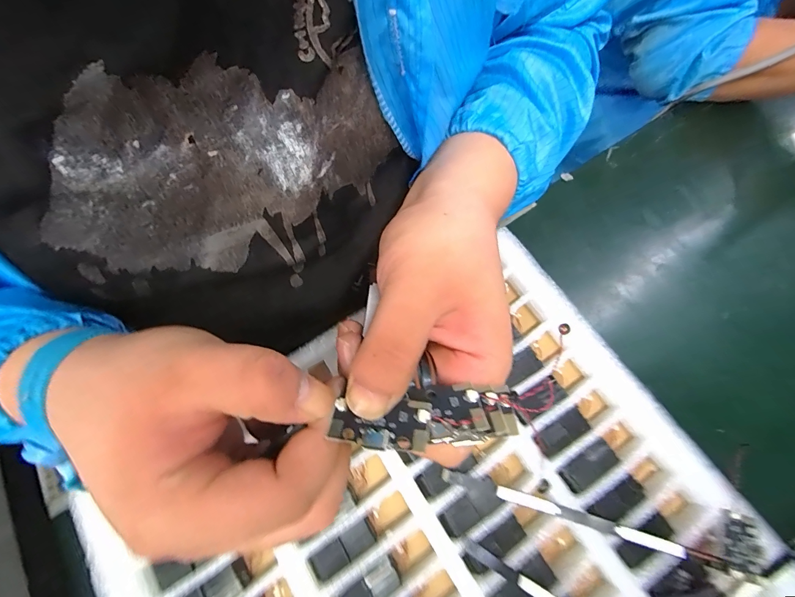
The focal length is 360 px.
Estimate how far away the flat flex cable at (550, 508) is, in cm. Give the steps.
Edge pixels: (442, 477), (686, 551)
True size ≈ 15.7 cm
Apparent size = sqrt((686 - 442)^2 + (551 - 477)^2) = 255 px
Depth = focal length * true size / apparent size = 360 * 15.7 / 255 = 22.2 cm
